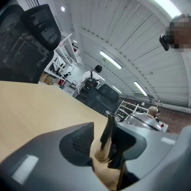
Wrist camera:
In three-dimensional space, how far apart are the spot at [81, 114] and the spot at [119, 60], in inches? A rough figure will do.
80 inches
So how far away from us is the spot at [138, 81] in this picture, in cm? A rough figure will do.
185 centimeters
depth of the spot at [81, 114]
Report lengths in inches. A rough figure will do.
13 inches
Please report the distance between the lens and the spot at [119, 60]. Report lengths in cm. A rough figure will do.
166 centimeters
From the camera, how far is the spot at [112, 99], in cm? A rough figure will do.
57 centimeters
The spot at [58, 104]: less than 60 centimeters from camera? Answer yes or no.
yes
